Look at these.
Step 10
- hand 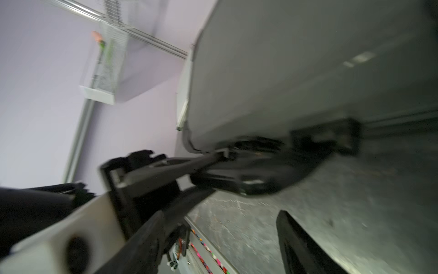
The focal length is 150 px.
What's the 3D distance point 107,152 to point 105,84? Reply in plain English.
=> Roughly 27.8 centimeters.
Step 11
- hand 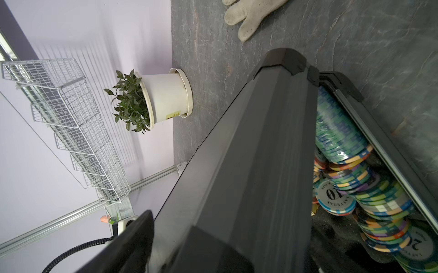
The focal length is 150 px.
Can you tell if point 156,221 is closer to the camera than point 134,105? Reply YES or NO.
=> YES
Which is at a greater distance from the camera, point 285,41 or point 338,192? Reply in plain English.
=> Point 285,41 is farther.
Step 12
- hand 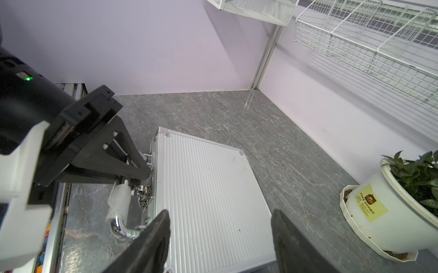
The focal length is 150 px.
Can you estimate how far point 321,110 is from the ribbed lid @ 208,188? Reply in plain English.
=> Close to 51.4 centimeters.
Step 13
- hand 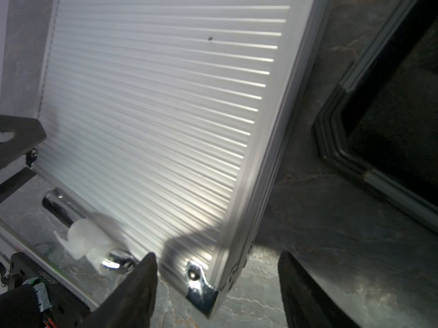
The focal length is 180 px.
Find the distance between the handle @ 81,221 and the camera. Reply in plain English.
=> I'd estimate 11.7 centimeters.
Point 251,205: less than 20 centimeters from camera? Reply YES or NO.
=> YES
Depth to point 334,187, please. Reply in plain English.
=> Looks like 12.2 centimeters.
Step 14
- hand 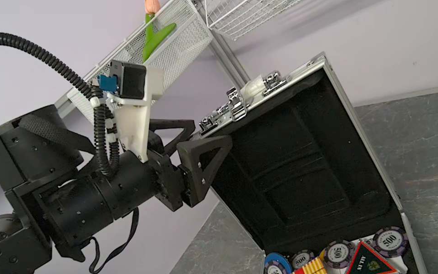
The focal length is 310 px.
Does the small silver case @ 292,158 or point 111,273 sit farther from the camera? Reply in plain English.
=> That's point 111,273.
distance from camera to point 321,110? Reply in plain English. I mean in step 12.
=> That's 57.1 centimeters.
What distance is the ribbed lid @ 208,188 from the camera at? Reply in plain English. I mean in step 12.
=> Around 30.1 centimeters.
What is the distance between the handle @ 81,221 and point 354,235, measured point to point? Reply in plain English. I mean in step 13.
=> About 17.3 centimeters apart.
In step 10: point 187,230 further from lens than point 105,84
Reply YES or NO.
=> NO
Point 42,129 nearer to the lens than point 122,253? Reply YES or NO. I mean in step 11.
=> NO
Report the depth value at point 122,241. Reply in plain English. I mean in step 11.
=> That's 6.9 centimeters.
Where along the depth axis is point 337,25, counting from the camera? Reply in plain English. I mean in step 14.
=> Its depth is about 61.1 centimeters.
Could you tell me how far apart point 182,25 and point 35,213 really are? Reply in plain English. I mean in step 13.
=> 36.7 centimeters or so.
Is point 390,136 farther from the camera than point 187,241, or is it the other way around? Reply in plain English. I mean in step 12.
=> Point 390,136, by depth.
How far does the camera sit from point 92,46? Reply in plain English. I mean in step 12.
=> Roughly 43.7 centimeters from the viewpoint.
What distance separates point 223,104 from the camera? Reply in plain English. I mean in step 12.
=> It's 62.6 centimeters away.
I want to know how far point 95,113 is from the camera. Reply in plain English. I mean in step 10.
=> Approximately 68.3 centimeters.
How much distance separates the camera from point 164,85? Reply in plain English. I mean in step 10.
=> 83.4 centimeters.
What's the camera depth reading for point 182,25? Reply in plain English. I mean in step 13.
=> The camera is 9.4 centimeters from point 182,25.
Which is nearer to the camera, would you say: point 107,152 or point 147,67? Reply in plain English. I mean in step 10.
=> point 107,152
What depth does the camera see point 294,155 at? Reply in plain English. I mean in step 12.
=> It's 50.7 centimeters away.
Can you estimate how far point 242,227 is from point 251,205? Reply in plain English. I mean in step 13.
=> Looks like 1.0 centimeters.
